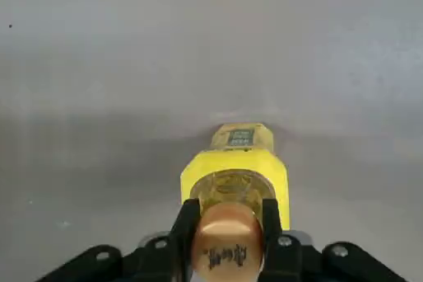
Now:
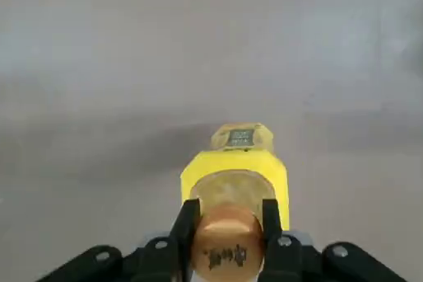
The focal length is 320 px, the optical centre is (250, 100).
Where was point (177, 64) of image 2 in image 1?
[350, 46]
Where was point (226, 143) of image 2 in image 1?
moved
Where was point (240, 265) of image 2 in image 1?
moved
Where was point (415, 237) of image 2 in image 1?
out of view
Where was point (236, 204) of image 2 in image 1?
moved
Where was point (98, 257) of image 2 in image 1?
on the gripper
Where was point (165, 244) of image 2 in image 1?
on the gripper
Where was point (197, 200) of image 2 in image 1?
on the gripper
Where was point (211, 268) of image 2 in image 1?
moved
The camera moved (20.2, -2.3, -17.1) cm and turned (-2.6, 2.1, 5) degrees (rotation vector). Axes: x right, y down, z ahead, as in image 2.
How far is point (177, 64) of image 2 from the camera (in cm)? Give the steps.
In image 1: (350, 46)
Lens distortion: small
With the camera's turn undone = (350, 46) rotated by (2.6, -2.1, -5) degrees = (332, 24)
Disparity in x = 332 - 177 = 155 px
Pixels from centre = 332 - 250 = 82 px
Depth = (focal length · move right - pixels from centre · move ahead) / disparity = (320 · 20.2 - 82 · (-17.1)) / 155 = (6464 - (-1402.2)) / 155 = 7866.2 / 155 = 50.7 cm
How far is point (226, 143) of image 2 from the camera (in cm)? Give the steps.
In image 1: it moved, so can't triangulate
Depth ≈ 20.8 cm
